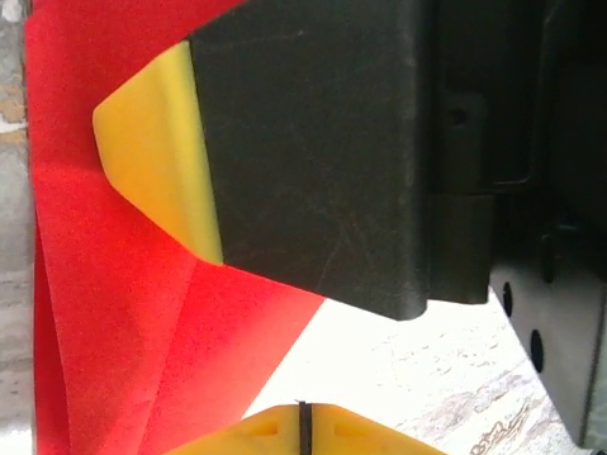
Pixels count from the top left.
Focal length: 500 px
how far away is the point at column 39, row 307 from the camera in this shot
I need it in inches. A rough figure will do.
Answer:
4 inches
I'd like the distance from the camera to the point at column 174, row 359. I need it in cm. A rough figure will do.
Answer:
12 centimetres
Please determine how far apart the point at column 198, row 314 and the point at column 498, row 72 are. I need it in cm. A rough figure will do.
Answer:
9 centimetres
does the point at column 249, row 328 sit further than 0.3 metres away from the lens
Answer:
no
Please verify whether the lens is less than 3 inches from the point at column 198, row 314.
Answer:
no
